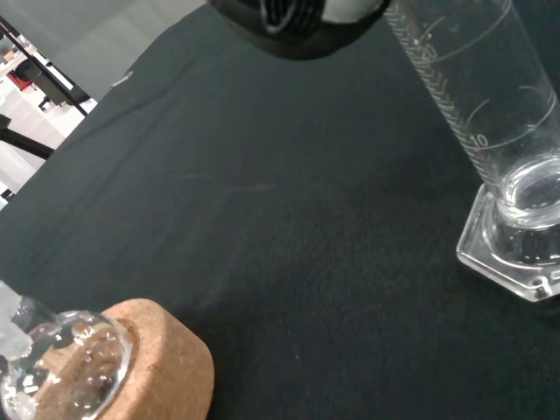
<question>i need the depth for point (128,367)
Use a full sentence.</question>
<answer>In this image, the depth of point (128,367) is roughly 0.191 m.</answer>
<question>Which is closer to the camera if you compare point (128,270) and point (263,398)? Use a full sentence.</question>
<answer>Looking at point (128,270) and point (263,398), what sits nearer the lens is point (263,398).</answer>
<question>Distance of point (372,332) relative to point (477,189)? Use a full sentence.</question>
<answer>A string stretched from point (477,189) to point (372,332) would measure 0.066 m.</answer>
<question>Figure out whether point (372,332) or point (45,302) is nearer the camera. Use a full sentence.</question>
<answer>Comparing point (45,302) with point (372,332), the nearer to the camera is point (372,332).</answer>
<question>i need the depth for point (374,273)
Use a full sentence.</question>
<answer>The estimated depth of point (374,273) from the camera is 0.198 m.</answer>
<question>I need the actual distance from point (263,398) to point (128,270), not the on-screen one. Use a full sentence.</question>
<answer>The vector from point (263,398) to point (128,270) has a length of 0.166 m.</answer>
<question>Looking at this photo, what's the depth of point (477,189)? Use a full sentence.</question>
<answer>By my estimate, point (477,189) is 0.198 m from the camera.</answer>
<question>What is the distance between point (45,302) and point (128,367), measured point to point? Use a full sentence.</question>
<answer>The distance from point (45,302) to point (128,367) is 0.205 m.</answer>
